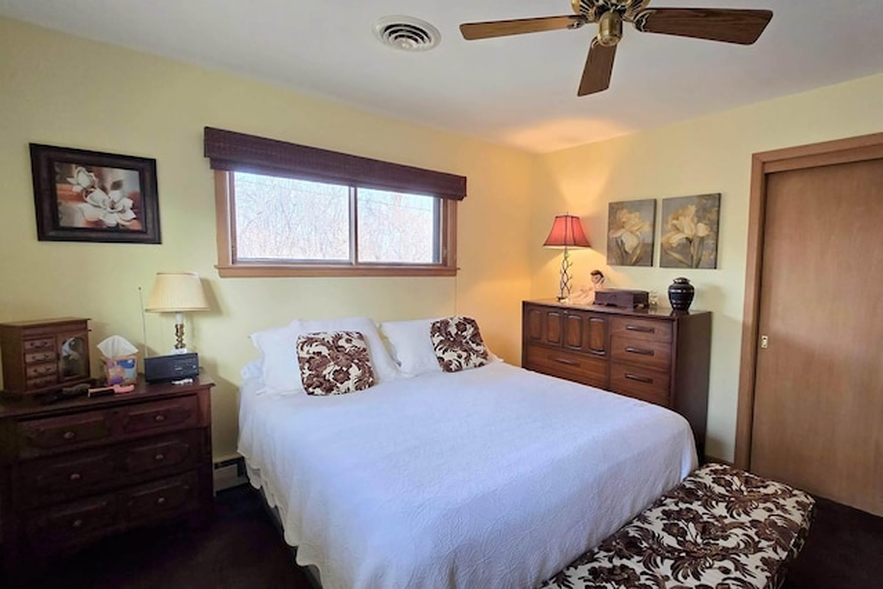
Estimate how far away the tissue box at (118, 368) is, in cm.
203.3
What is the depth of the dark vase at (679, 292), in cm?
282.8
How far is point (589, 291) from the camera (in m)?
3.627
